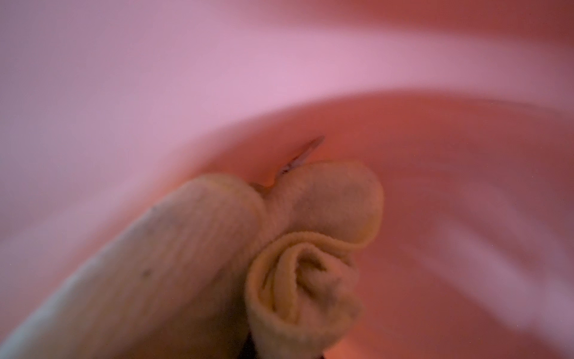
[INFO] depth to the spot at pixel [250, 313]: 6.6cm
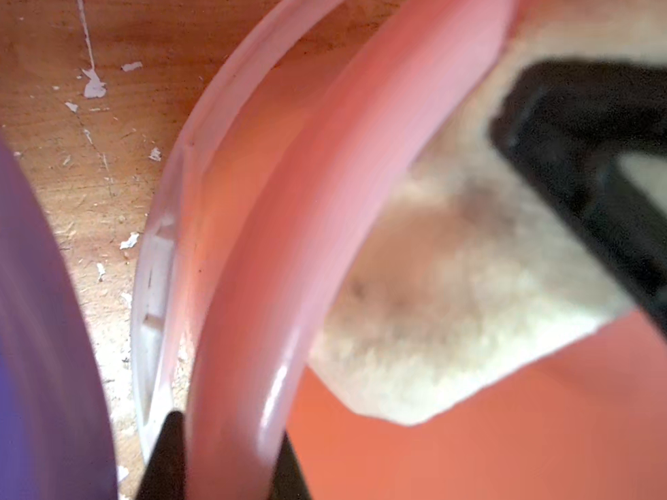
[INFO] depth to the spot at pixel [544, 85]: 7.2cm
